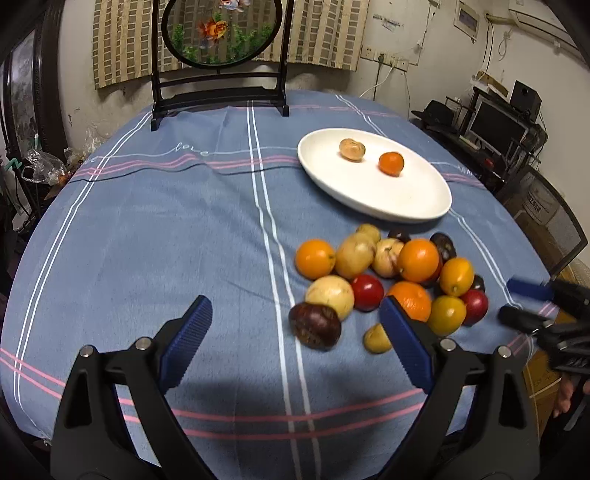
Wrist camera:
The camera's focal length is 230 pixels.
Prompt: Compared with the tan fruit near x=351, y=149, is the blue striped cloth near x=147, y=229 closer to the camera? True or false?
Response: true

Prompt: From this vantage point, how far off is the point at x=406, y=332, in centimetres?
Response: 7.9 cm

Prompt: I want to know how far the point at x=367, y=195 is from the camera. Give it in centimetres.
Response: 30.3 cm

